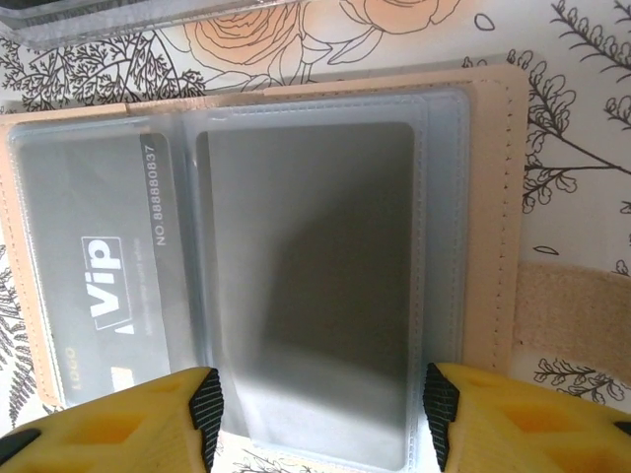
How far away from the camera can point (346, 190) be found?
8.9 centimetres

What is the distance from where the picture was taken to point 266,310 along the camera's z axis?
10.0 cm

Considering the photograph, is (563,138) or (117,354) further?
(117,354)

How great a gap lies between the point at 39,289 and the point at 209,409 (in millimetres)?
86

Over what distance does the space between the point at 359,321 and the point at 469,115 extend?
53 mm

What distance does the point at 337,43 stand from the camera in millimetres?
91

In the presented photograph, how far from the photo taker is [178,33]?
0.104m

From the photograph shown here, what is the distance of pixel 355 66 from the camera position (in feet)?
0.297

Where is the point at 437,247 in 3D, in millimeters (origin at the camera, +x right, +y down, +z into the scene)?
(26, 3, 85)

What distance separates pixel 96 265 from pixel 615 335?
136mm

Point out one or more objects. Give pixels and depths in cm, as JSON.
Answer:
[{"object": "card holder", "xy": [485, 197], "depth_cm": 8.1}]

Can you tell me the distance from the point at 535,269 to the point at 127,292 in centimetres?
10.9

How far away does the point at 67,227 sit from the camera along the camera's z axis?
0.117 metres

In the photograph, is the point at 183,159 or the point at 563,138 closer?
the point at 563,138

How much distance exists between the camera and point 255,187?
0.314ft

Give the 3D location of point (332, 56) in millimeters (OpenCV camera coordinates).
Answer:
(3, -43, 92)

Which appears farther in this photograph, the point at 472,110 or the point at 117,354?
the point at 117,354

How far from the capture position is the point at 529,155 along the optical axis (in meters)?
0.082
